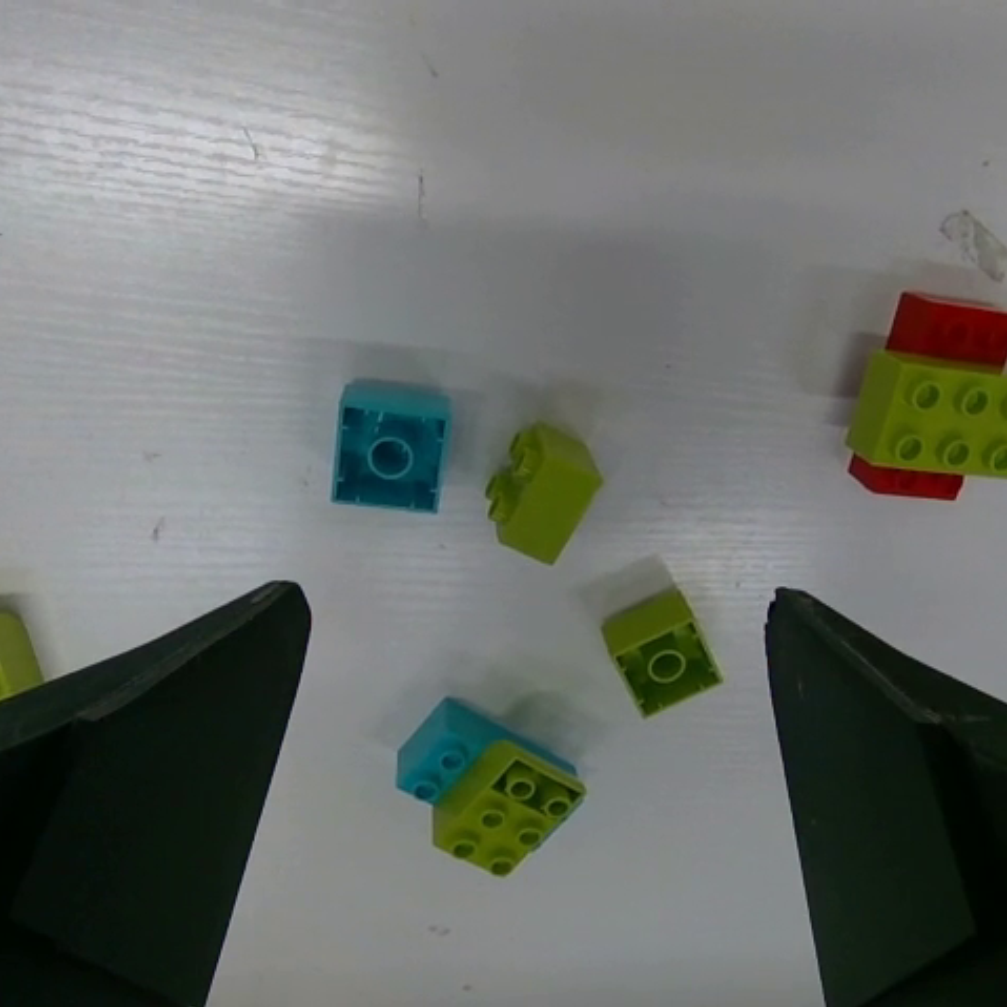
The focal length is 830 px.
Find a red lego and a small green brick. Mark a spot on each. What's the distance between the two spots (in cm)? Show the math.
Red lego: pixel (951, 331), depth: about 25.1 cm
Small green brick: pixel (932, 415), depth: about 24.1 cm
Gap in the image plane: about 2.9 cm
Depth gap = 25.1 - 24.1 = 1.0 cm
Distance = sqrt(gap in the image plane^2 + depth gap^2) = sqrt(2.9^2 + 1.0^2) = 3.1 cm
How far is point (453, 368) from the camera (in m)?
0.254
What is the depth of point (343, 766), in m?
0.311
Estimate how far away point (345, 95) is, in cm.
22.0
